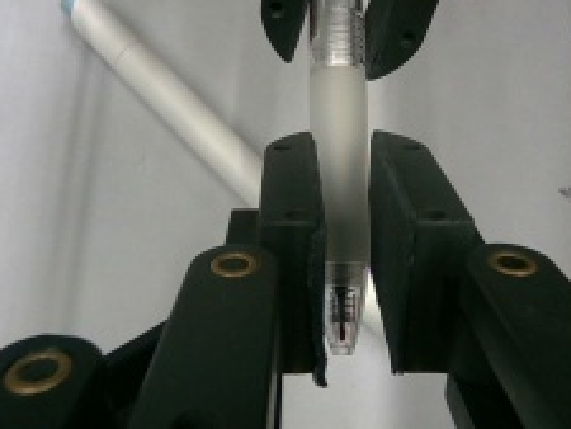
1. I need to know if point (59, 161) is closer than 300 millimetres to the camera. Answer in JSON.
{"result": true}
2. Depth of point (97, 85) from the viewer in millimeters? Answer in JSON.
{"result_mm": 179}
3. How far from the camera would you say point (82, 239) is in millimeters? Answer in JSON.
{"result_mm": 170}
4. Am I right that point (387, 105) is closer to the camera than point (191, 338), or not? Answer in JSON.
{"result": false}
5. Find the depth of point (72, 85). Report lengths in millimeters. Answer in JSON.
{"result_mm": 179}
